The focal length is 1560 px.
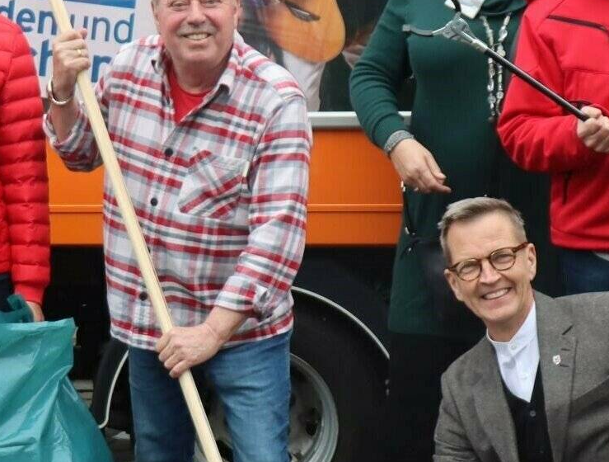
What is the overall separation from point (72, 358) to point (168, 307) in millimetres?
251

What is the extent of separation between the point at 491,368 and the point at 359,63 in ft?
3.45

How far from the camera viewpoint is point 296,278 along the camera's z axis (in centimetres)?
452

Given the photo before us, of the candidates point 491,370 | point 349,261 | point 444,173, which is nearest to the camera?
point 491,370

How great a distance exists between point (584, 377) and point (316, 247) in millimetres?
1503

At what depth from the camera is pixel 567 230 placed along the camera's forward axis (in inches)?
144

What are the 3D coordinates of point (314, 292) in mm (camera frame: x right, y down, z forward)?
(29, 177, 4518)

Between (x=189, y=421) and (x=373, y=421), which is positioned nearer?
(x=189, y=421)

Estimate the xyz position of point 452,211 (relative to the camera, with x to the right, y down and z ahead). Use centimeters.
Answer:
(30, -4, 317)

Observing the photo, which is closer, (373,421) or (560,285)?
(560,285)

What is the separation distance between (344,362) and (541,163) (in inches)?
49.2

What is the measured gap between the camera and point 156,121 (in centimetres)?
360

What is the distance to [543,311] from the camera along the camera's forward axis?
3.19 m

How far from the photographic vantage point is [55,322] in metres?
3.67

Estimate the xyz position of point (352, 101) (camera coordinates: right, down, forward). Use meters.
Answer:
(0.12, -0.33, 4.03)

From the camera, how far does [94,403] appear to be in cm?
462

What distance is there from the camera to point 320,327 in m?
4.58

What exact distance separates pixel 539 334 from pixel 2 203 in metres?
1.35

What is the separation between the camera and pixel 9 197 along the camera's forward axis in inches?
147

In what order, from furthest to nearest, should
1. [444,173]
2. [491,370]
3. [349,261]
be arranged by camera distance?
[349,261], [444,173], [491,370]

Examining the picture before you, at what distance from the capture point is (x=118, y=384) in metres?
4.63

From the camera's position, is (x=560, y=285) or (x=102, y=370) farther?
(x=102, y=370)

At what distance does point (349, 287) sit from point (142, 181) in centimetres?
109
